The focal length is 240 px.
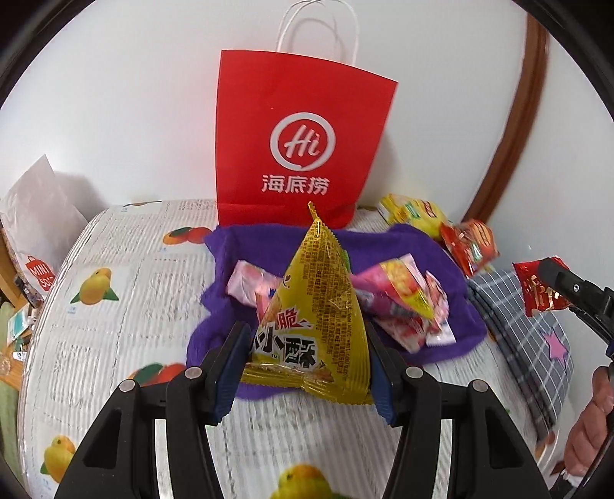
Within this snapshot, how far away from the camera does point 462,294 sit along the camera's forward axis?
284mm

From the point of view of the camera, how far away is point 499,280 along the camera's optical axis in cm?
35.8

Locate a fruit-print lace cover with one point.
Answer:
(115, 291)

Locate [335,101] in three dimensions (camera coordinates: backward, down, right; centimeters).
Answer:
(-23.9, -20.7, 4.1)

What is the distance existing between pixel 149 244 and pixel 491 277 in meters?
0.617

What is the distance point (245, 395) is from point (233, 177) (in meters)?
0.270

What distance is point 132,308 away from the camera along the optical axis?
22.9cm

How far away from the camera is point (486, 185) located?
0.506 m

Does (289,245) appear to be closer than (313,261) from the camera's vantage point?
No

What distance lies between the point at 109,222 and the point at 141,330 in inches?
10.70

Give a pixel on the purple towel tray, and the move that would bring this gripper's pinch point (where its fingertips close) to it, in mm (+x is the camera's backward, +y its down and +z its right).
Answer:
(238, 245), offset (-171, -63, -85)

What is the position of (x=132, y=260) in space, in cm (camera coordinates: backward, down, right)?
(-28.2, -1.1, -25.1)

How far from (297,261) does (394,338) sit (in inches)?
8.22

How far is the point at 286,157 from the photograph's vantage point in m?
0.290

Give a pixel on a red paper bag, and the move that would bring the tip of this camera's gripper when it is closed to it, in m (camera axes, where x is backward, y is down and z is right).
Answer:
[302,142], offset (-0.146, -0.197, 0.000)

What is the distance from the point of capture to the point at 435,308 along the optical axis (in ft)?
0.922

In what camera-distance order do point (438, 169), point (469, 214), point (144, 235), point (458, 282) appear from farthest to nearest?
1. point (469, 214)
2. point (438, 169)
3. point (144, 235)
4. point (458, 282)

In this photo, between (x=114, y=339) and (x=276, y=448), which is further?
(x=114, y=339)

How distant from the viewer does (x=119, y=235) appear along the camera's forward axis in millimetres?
311

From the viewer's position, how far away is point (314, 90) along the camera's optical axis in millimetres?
225

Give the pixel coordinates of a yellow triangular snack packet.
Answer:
(312, 319)
